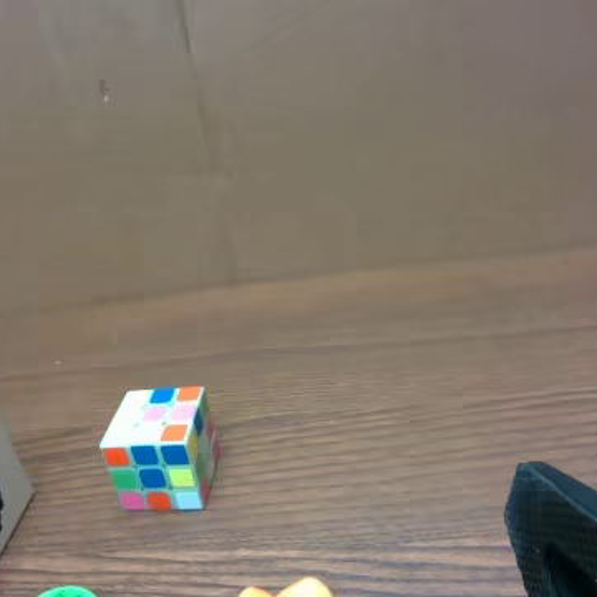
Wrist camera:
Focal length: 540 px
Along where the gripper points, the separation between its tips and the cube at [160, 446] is 18 cm.
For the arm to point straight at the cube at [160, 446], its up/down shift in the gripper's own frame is 14 cm down.
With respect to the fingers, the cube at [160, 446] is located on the left.
